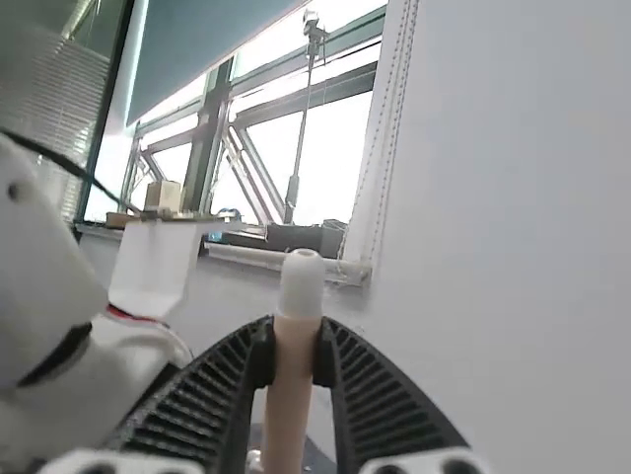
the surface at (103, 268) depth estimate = 6.0 feet.
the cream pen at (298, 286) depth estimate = 0.4 feet.
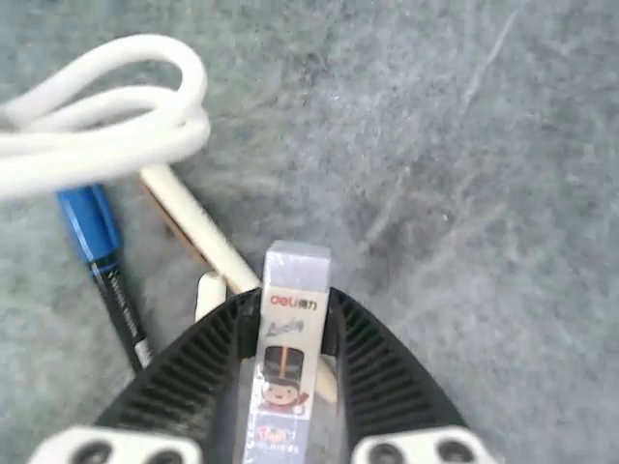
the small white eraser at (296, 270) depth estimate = 0.4 feet.
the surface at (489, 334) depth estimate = 0.6 feet.
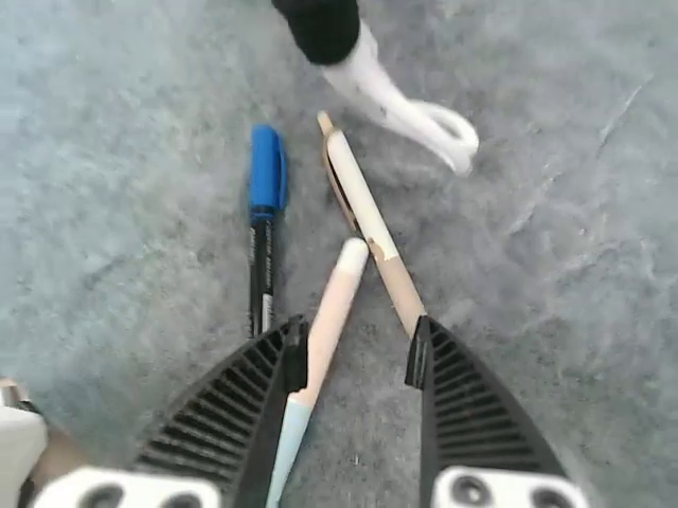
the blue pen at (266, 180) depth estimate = 0.7 feet.
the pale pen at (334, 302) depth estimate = 0.7 feet.
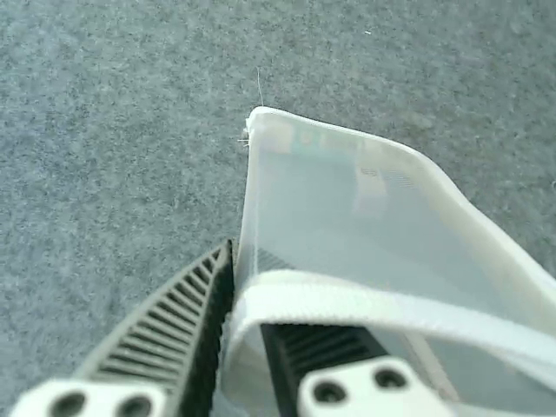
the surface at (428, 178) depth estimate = 0.9 feet.
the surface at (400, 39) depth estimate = 0.9 feet.
